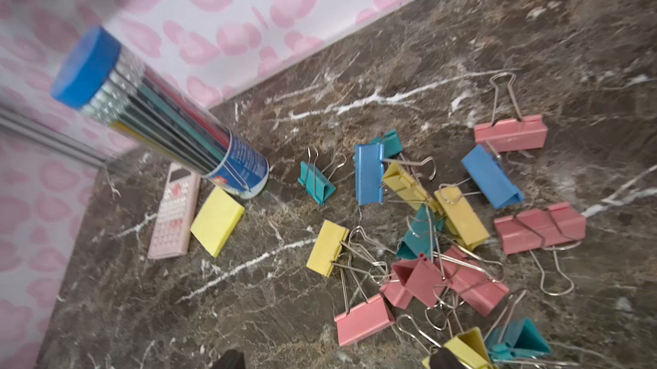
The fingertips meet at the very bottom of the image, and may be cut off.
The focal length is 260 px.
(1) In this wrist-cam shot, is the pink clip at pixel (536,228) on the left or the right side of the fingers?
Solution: Right.
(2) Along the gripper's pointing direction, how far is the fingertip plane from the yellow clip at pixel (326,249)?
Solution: 165 mm.
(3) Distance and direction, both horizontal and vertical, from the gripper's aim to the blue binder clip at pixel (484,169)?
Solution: 125 mm to the right, then 23 mm up.
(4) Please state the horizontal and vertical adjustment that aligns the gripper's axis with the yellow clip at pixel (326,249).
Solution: 8 mm to the left, then 62 mm down.
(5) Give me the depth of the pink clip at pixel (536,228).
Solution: 191 mm.
